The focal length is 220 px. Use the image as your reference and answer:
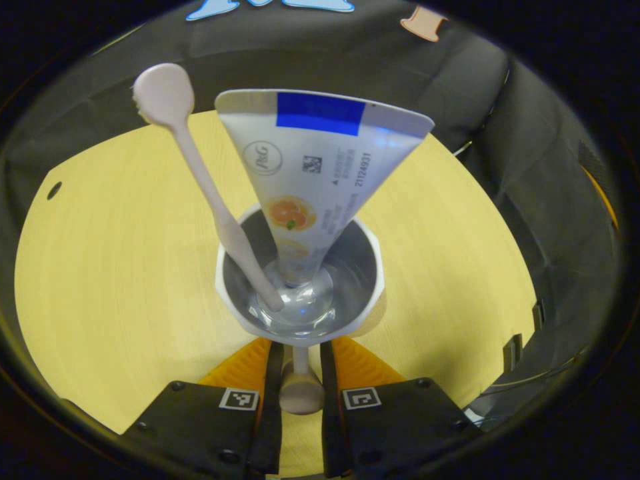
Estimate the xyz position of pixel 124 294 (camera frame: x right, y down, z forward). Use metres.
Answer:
(-0.242, 0.076, 0.173)

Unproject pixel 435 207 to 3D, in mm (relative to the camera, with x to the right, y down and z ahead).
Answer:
(223, -73, 364)

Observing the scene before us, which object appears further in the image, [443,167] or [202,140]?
[443,167]

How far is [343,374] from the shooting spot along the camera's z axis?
86 millimetres

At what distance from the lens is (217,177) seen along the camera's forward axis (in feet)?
0.944

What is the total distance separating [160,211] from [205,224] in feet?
0.260

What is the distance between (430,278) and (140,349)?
1.333 ft

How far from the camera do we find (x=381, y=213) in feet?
1.054

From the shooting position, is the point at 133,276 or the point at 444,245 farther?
the point at 444,245

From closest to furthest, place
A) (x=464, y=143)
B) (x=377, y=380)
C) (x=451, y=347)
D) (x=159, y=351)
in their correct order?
(x=377, y=380) → (x=159, y=351) → (x=451, y=347) → (x=464, y=143)

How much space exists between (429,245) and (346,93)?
484 mm

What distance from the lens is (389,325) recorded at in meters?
0.239

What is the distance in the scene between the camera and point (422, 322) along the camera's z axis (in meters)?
0.250

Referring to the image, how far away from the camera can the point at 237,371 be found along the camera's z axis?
0.274 feet

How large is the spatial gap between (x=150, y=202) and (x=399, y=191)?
413mm

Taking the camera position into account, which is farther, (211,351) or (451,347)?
(451,347)

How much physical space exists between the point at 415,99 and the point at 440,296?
2.050 feet

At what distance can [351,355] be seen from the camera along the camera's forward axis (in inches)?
4.15

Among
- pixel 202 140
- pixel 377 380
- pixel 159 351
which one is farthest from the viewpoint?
pixel 202 140

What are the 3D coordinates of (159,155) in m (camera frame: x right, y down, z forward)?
(-0.293, -0.183, 0.283)

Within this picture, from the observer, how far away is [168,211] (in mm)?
242

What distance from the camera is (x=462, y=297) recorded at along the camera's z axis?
283 mm

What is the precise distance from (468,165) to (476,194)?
32.0 centimetres
